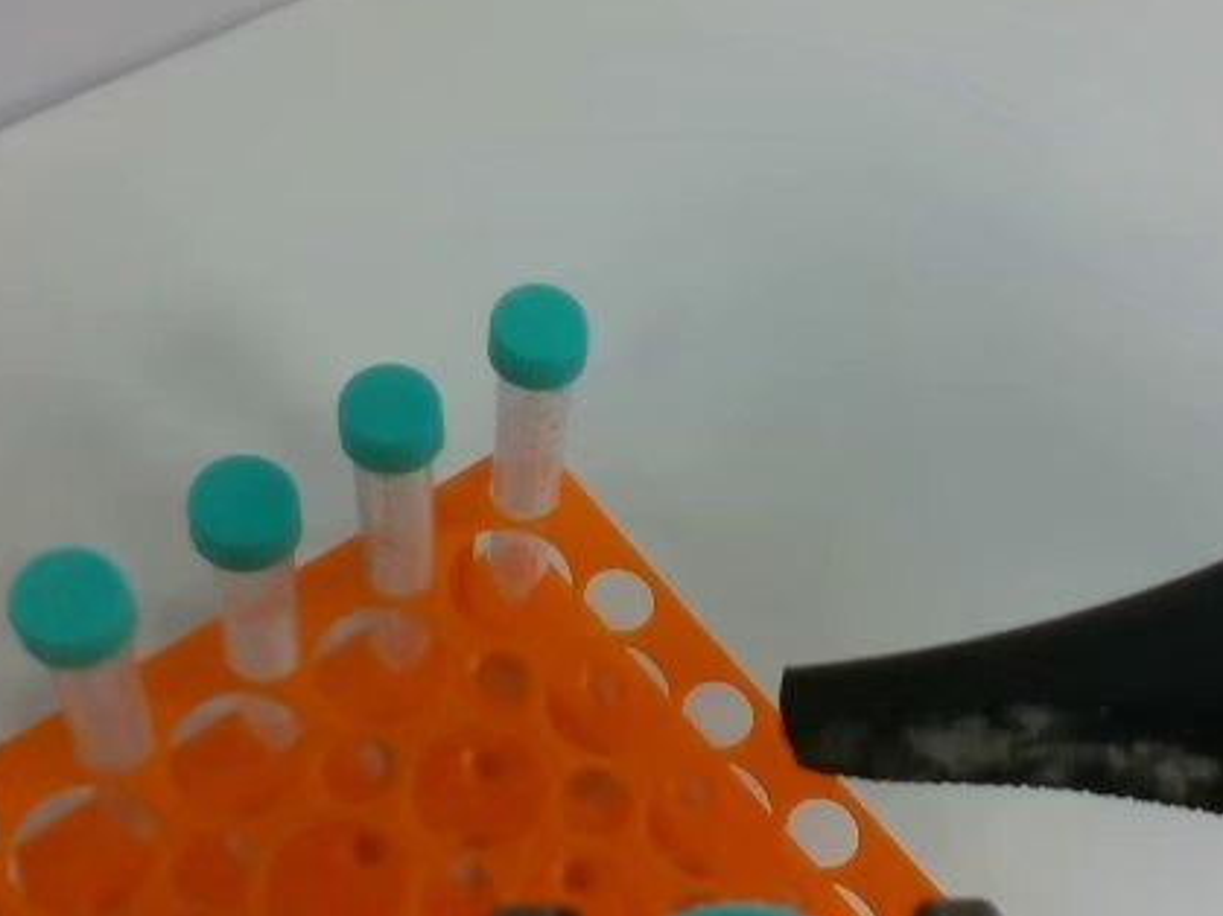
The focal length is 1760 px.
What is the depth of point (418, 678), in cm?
41.2
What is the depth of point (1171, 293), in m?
0.54
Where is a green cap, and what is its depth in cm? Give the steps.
Position in the image: (541, 328)
Edge pixels: (538, 284), (538, 389)
Span in pixels = 389 − 284 = 105 px
Actual span ≈ 2.2 cm
Distance = focal length × actual span / span in pixels = 1760 × 2.2 / 105 = 36.9 cm
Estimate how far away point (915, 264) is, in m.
0.53
